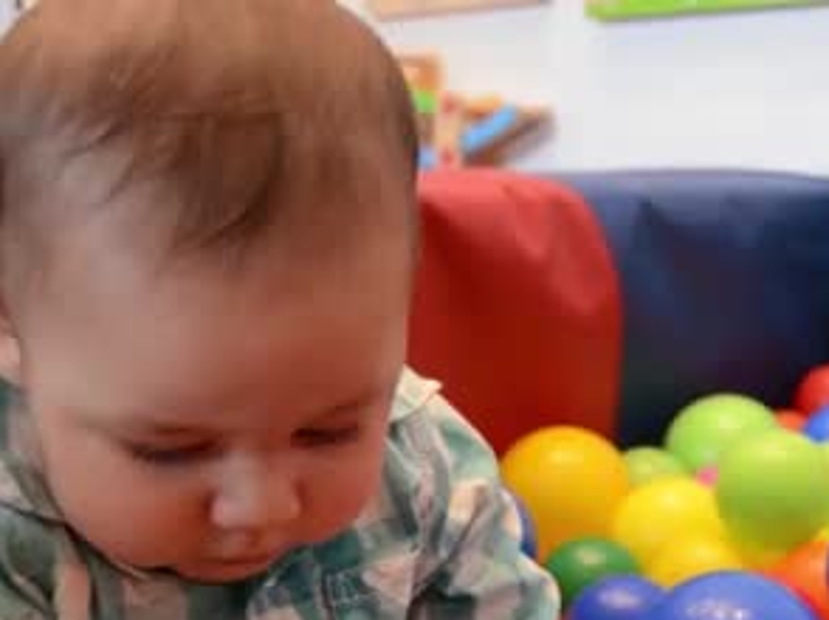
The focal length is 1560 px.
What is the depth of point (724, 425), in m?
1.578
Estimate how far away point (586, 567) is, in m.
1.299
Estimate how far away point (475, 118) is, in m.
2.424
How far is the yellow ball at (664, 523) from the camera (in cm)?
138.4
